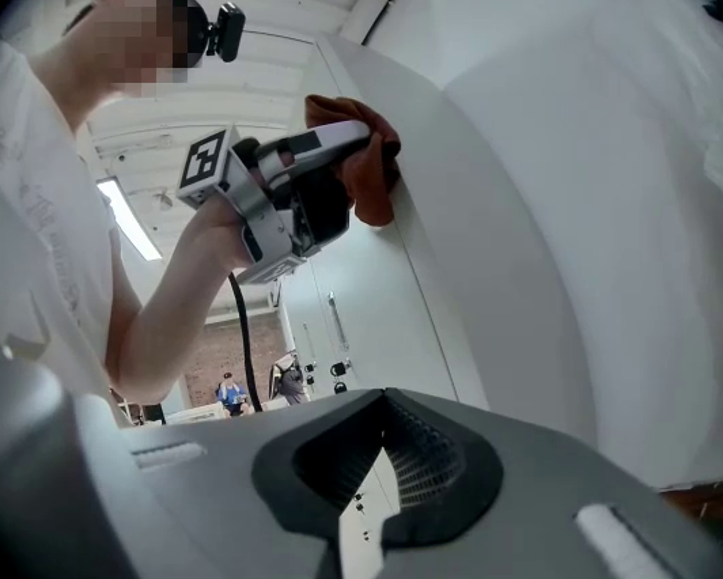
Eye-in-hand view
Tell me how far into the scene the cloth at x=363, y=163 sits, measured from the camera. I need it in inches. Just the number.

6.5

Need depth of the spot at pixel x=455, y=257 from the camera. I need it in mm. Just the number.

163

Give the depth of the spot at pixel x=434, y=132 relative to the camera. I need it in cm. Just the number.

25.8

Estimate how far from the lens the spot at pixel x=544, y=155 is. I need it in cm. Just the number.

31.1

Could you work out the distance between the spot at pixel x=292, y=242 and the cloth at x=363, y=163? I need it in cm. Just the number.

9.3

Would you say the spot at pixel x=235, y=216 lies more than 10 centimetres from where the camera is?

Yes

